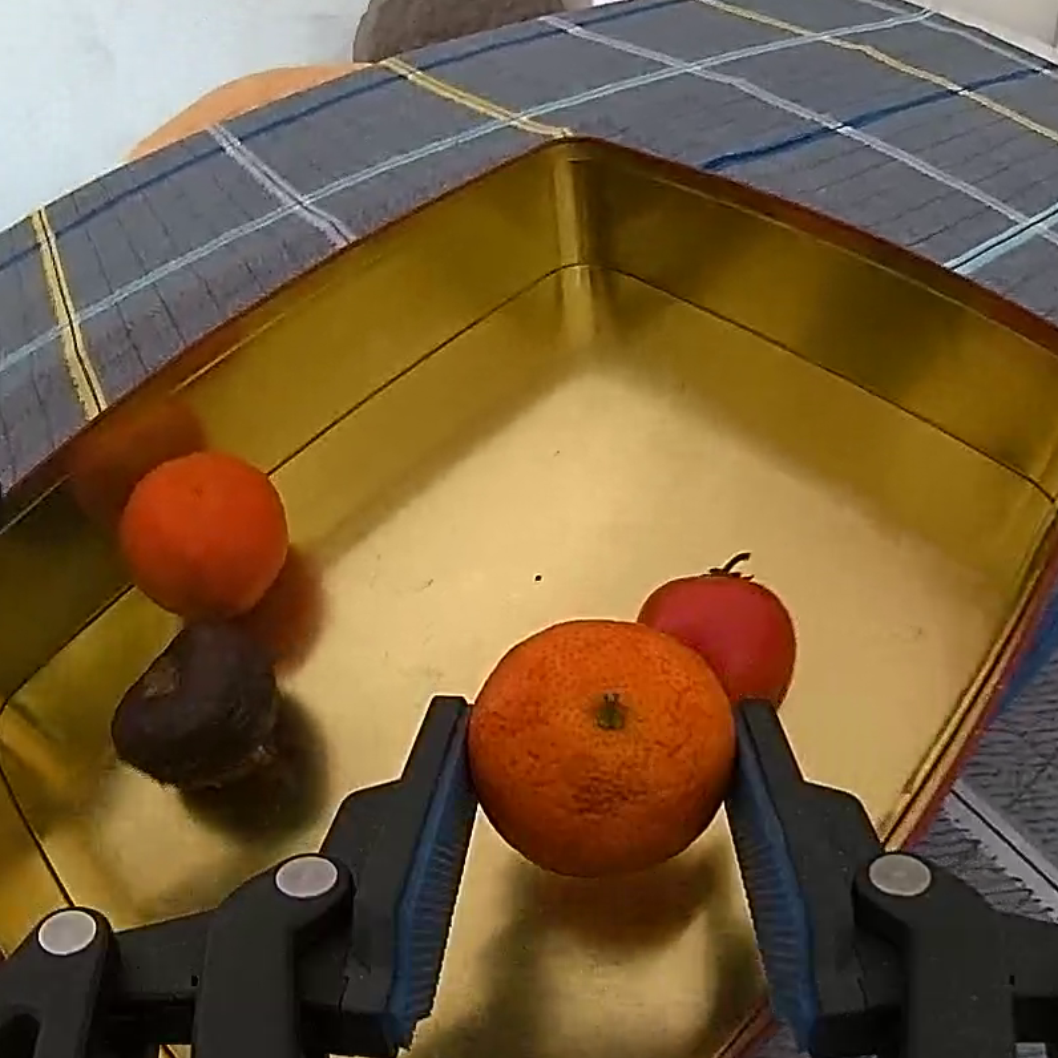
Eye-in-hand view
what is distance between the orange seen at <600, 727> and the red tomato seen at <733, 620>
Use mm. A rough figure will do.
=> 51 mm
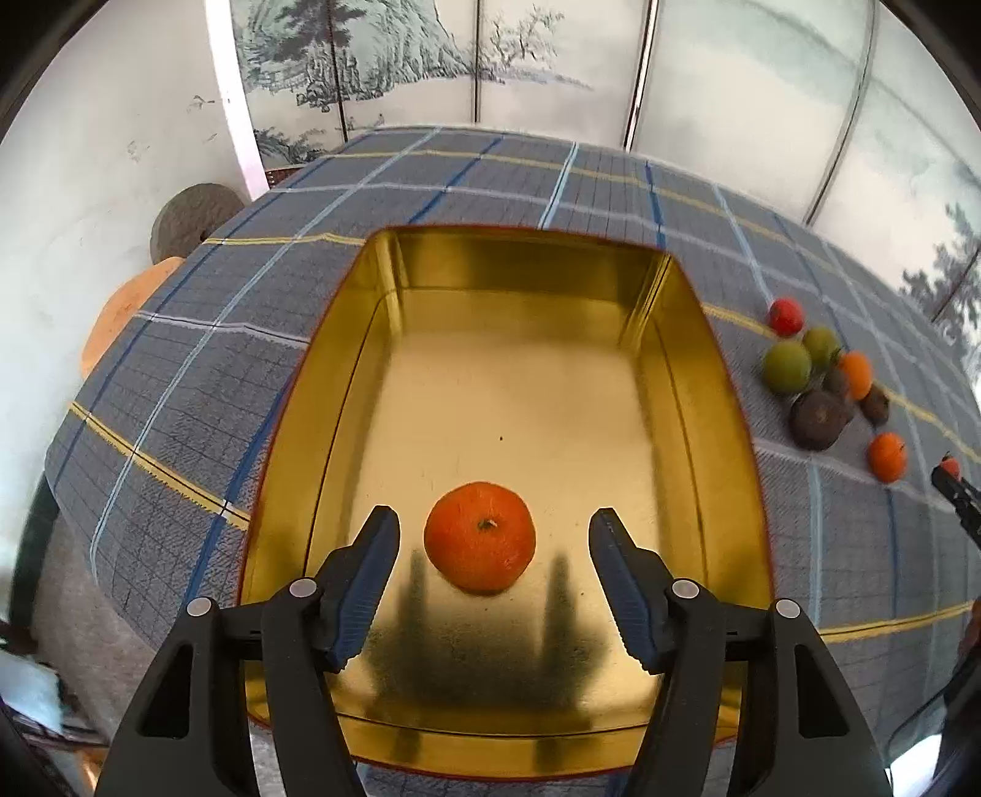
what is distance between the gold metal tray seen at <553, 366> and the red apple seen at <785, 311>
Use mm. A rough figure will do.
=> 196 mm
